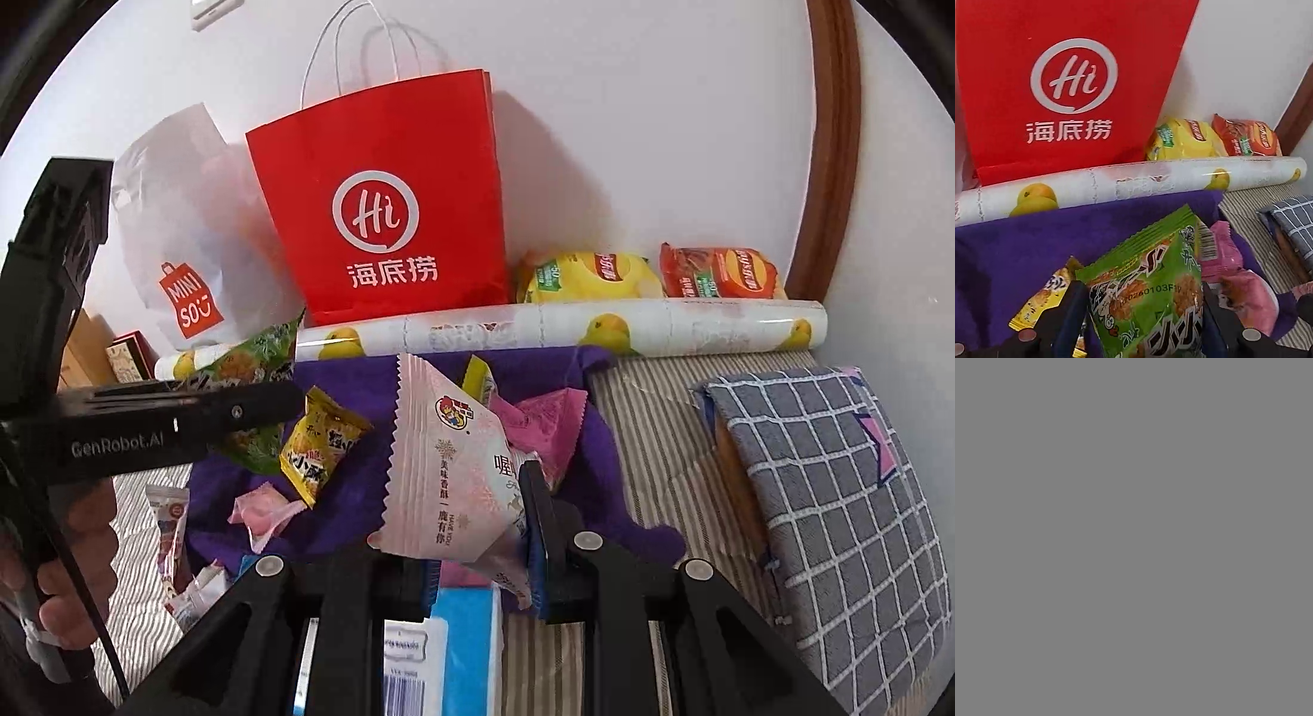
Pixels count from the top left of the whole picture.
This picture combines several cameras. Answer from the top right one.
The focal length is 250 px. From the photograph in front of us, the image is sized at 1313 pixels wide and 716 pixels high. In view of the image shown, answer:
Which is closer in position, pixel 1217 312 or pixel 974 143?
pixel 1217 312

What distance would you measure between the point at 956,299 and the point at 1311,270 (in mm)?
430

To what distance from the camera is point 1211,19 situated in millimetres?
344

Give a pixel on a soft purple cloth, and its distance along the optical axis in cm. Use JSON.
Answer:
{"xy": [987, 266], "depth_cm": 21.4}

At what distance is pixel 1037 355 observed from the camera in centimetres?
6.1

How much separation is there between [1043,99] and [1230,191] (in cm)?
32.7

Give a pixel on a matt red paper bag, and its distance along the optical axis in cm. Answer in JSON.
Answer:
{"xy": [1064, 73], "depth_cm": 22.1}

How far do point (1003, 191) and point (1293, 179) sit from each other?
20.38 inches

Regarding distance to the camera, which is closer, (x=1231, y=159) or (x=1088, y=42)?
(x=1088, y=42)

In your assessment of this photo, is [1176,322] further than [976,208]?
No

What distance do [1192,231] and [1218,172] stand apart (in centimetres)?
25.7

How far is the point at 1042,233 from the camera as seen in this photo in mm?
249

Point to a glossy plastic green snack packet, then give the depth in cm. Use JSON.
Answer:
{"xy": [1149, 302], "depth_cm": 8.0}

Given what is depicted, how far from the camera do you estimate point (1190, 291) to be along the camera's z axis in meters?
0.08

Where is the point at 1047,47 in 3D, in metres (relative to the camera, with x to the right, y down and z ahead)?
(-0.076, -0.121, 0.195)

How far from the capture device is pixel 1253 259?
0.27 m

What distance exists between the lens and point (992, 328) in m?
0.17

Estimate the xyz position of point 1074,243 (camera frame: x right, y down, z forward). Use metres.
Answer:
(-0.065, 0.069, 0.262)

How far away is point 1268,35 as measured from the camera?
0.39 metres

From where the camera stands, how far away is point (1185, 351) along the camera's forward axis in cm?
7.5
